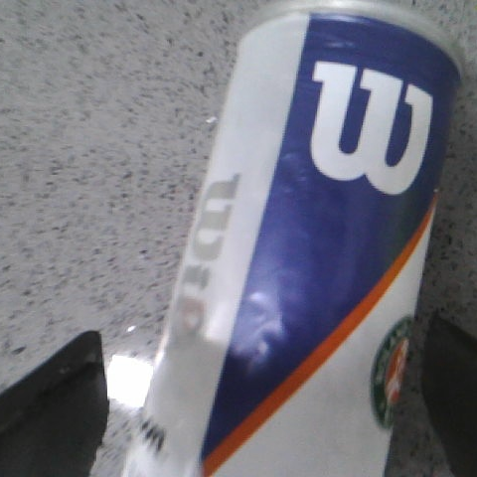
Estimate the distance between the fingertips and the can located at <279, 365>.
About 0.004 m
